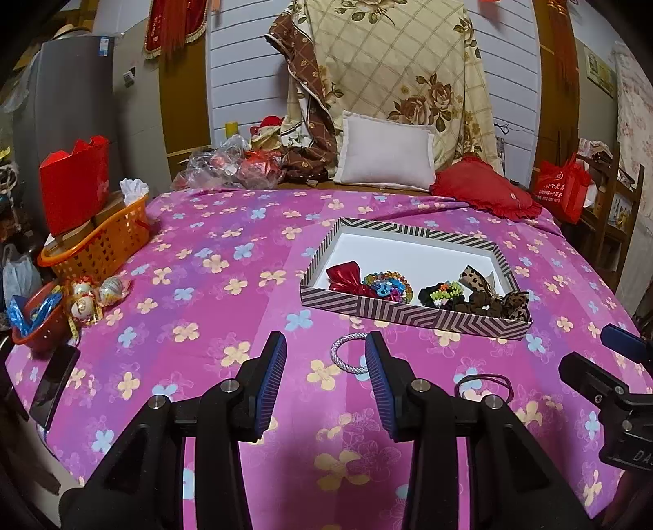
In three-dimensional space, how far apart are the red bow at pixel x=345, y=277 and the red cushion at pixel x=485, y=191? [cm]
65.3 centimeters
Distance from the white pillow at pixel x=386, y=159 to the black scrunchie at pixel x=442, y=294? [cm]
73.2 centimeters
distance camera the striped shallow box at pixel x=408, y=316
[cm]
29.8 centimeters
Say which is nearer to the lens: the spot at x=431, y=83 or the black scrunchie at pixel x=442, y=294.
the black scrunchie at pixel x=442, y=294
